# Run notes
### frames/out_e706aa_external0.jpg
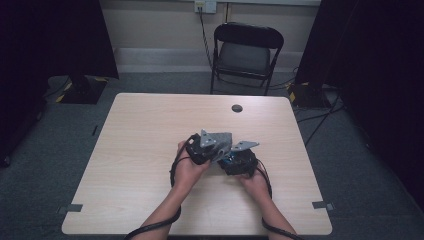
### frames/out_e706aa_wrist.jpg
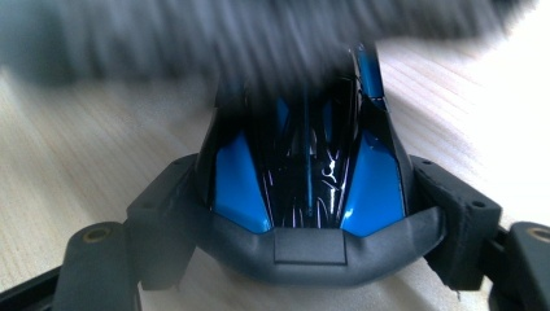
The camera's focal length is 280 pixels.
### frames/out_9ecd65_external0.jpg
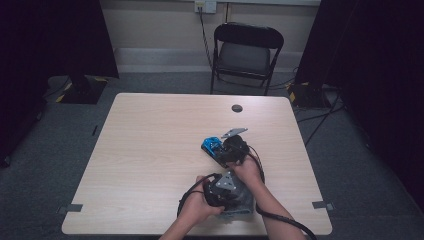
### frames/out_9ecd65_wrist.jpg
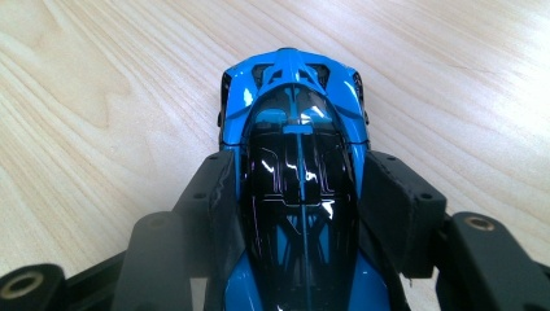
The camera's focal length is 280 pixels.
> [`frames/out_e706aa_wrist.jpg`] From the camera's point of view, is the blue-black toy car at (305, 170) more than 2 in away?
Yes.
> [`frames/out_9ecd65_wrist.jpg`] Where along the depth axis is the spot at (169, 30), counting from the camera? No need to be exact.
7 in.
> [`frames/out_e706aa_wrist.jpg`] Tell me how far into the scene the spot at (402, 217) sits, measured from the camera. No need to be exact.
3 in.
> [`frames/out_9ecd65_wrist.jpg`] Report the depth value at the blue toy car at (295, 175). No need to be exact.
3 in.
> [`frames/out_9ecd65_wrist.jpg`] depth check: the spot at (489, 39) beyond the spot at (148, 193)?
Yes.
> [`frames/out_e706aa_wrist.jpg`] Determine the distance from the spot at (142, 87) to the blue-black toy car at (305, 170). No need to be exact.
4 in.
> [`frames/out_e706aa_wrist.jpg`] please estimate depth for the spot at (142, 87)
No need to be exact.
5 in.
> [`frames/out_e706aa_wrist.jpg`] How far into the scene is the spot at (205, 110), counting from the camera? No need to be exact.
5 in.
